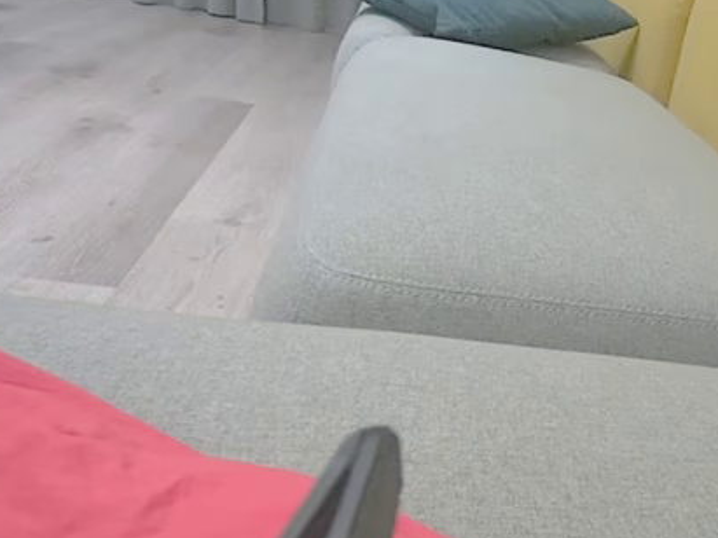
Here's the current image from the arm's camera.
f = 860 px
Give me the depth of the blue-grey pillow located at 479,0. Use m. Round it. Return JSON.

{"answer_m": 1.7}

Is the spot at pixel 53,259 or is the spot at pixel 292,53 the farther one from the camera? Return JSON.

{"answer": "spot at pixel 292,53"}

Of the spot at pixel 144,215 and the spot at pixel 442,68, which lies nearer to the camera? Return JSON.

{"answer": "spot at pixel 442,68"}

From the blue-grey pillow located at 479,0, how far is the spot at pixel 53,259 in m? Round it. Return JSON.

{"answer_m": 0.9}

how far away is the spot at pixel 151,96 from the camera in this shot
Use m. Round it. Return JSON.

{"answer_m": 2.4}

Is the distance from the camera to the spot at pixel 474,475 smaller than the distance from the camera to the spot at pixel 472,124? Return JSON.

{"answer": true}

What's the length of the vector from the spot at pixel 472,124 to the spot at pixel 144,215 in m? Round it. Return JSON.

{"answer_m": 0.8}

